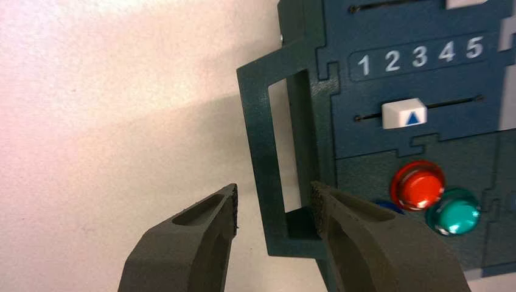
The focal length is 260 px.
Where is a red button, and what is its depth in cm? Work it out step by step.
Location: (418, 180)
Edge pixels: (391, 185), (444, 185)
Size in pixels = 444 − 391 = 53 px
Actual size ≈ 3.0 cm
Distance = focal length × actual size ÷ size in pixels = 260 × 3.0 ÷ 53 = 14.7 cm
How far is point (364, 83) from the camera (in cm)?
14.3
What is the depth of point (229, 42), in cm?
21.3
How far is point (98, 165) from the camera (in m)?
0.23
